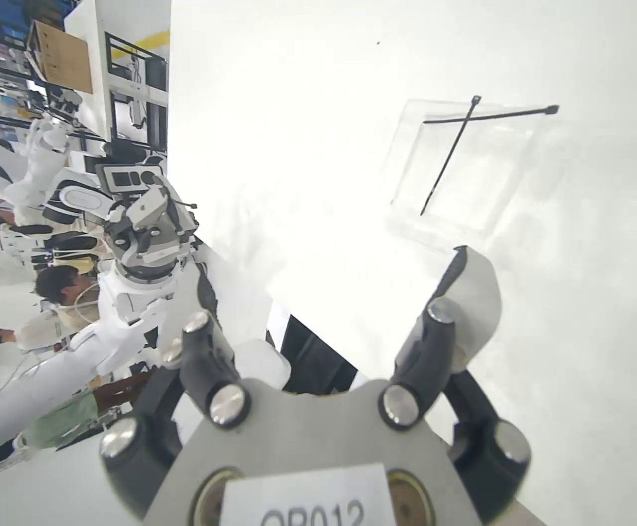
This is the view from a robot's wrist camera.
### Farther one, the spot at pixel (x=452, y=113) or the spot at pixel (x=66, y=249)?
the spot at pixel (x=66, y=249)

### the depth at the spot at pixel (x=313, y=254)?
about 31.4 cm

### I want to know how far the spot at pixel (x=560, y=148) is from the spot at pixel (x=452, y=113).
about 8.3 cm

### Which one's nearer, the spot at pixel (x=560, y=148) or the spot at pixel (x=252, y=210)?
the spot at pixel (x=560, y=148)

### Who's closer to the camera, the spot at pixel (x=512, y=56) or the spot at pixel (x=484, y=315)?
the spot at pixel (x=484, y=315)

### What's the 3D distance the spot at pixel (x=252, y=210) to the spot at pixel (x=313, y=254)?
about 15.3 cm

